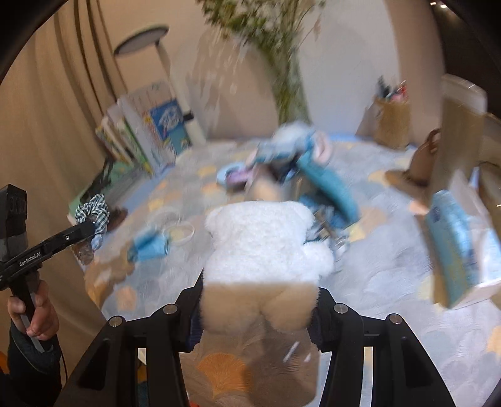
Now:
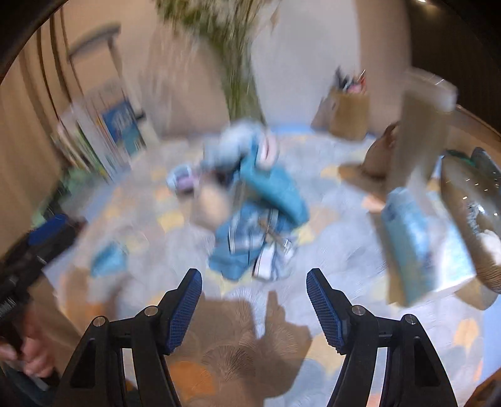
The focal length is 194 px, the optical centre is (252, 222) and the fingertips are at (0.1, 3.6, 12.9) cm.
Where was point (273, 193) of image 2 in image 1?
[329, 188]
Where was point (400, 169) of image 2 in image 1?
[443, 173]
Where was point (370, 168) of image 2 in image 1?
[415, 174]
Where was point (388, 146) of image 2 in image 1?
[430, 152]
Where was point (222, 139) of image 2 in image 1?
[275, 137]
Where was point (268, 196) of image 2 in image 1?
[325, 190]
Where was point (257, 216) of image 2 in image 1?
[313, 209]
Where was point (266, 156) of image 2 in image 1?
[321, 153]
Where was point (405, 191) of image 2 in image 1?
[448, 194]
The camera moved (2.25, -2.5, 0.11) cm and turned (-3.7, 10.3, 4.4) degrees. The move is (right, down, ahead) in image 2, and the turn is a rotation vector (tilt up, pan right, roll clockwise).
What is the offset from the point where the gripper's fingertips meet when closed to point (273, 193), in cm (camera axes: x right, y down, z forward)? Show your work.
In image 1: (329, 188)
Lens distortion: too large to triangulate
Estimated depth ≈ 19.7 cm
Right of the camera = (x − centre x) × depth / focal length = (273 − 252) × 19.7 / 194 = 2.1 cm
Down from the camera = (y − centre y) × depth / focal length = (193 − 222) × 19.7 / 194 = -2.9 cm
Offset = (right, down, depth) − fingertips = (2.1, -2.9, 19.7) − (0.1, 3.6, 12.9) = (2.0, -6.5, 6.8) cm
Between the fingers? no
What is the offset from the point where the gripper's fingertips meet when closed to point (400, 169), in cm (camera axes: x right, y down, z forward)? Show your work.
In image 1: (443, 173)
Lens distortion: too large to triangulate
Estimated depth ≈ 18.5 cm
Right of the camera ≈ 18.8 cm
Down from the camera ≈ -6.6 cm
Offset = (right, down, depth) − fingertips = (18.8, -6.6, 18.5) − (0.1, 3.6, 12.9) = (18.7, -10.2, 5.6) cm
Between the fingers? no
